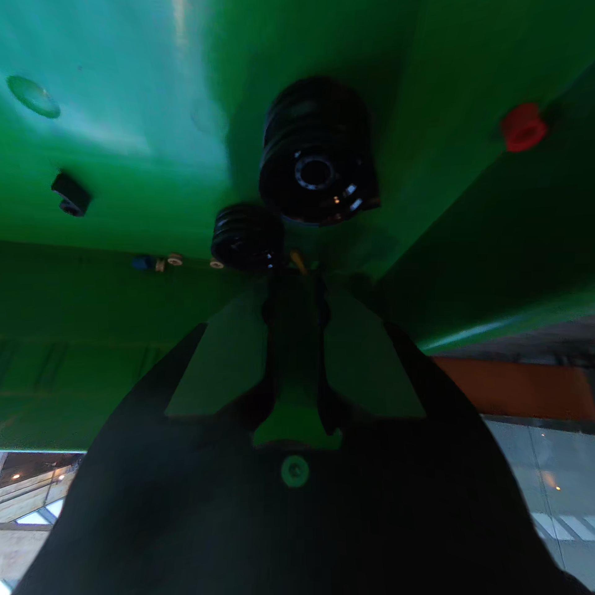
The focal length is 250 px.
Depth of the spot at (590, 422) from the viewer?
2745 mm.
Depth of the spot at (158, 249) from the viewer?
136 mm.
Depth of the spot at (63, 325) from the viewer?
133 mm.
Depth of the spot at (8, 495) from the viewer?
3829 mm.
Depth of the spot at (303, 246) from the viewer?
128 mm.
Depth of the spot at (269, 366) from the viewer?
78 mm.
